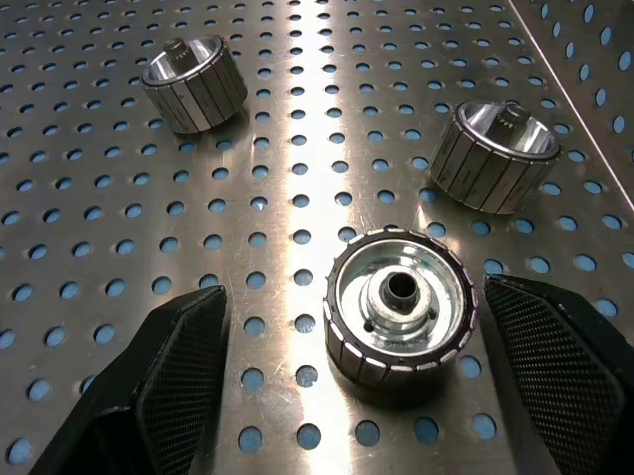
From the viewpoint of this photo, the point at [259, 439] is 0.098m away.
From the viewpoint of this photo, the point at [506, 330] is 0.094m away.
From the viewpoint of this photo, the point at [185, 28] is 0.200m away.
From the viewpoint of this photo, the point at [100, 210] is 0.141m away.
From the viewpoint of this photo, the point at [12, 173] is 0.151m away.
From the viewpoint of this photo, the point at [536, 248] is 0.125m away.
